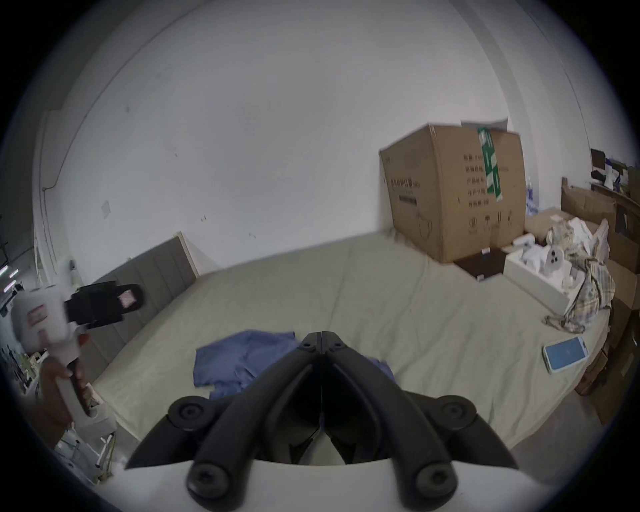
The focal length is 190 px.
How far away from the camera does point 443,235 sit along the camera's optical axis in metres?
0.586

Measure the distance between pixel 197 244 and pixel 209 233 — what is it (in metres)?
0.162

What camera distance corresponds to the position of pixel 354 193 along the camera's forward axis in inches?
44.18

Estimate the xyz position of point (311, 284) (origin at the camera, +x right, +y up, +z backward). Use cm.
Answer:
(-3.4, -11.1, -74.5)

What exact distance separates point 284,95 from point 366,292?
121.6 centimetres

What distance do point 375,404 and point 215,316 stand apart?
78.7 cm

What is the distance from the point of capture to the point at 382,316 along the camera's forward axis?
47.2 centimetres

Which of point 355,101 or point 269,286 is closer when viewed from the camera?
point 269,286

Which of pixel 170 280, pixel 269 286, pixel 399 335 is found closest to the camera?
pixel 399 335

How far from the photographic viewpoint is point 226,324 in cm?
60.5

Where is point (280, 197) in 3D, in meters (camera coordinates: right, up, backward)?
(-0.247, 0.367, -1.138)

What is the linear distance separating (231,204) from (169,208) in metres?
0.580

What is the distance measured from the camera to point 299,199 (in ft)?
3.740

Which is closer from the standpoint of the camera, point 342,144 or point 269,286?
point 269,286

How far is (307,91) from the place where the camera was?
878mm

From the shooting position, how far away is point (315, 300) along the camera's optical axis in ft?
2.063

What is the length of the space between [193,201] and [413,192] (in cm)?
138.8

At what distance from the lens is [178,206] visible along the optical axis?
1140mm

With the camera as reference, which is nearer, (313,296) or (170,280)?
(313,296)

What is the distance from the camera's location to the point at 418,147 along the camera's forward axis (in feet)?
1.871

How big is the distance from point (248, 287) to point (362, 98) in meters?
1.288

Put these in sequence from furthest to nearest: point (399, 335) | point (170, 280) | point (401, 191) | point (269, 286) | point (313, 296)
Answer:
point (170, 280)
point (401, 191)
point (269, 286)
point (313, 296)
point (399, 335)

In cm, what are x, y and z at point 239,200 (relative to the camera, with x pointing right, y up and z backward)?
(-52.7, 36.9, -113.9)
